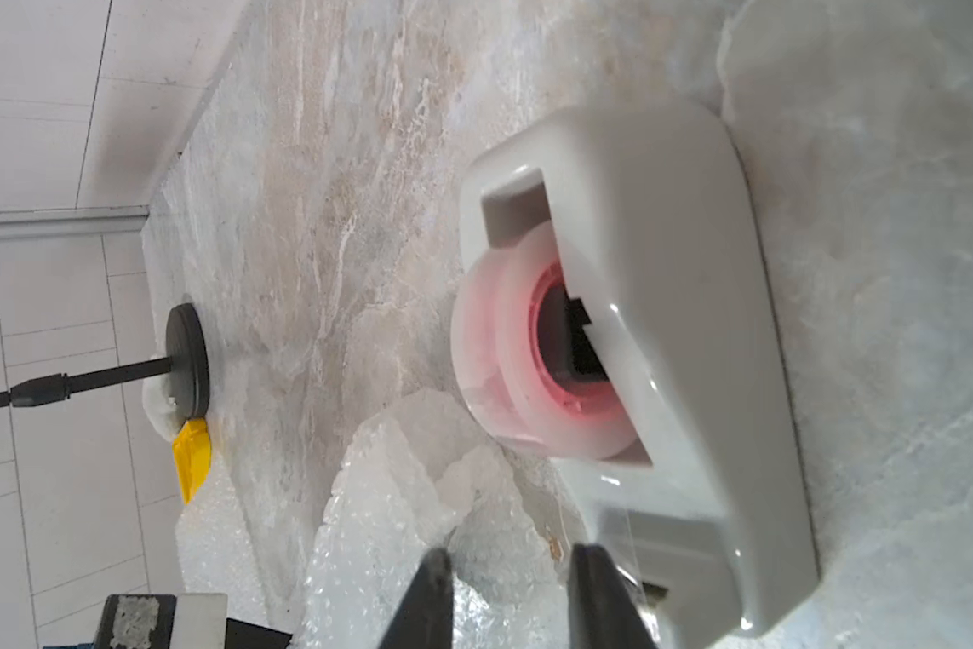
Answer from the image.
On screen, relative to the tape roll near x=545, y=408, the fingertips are lower.
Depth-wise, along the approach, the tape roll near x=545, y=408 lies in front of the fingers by 3.1 cm.
